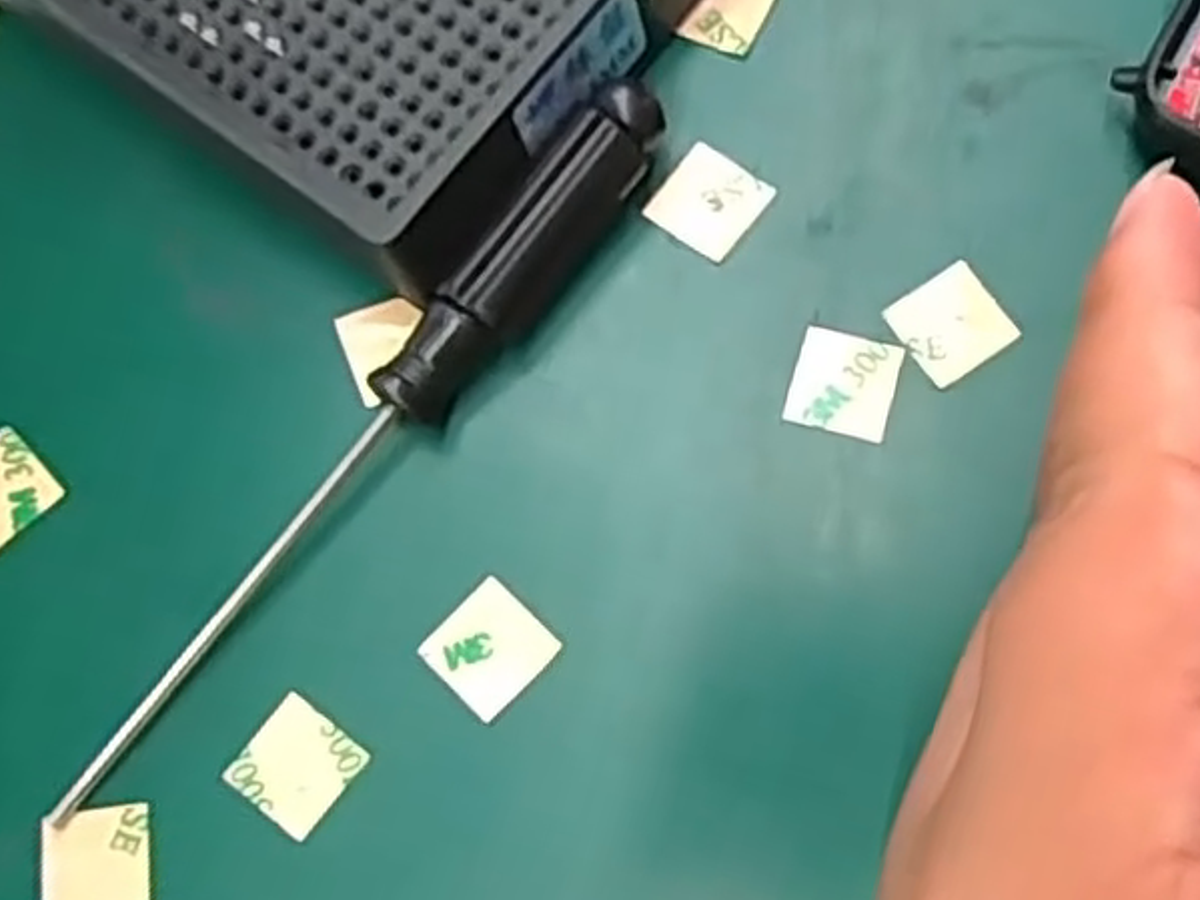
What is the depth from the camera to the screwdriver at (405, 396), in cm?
18.5
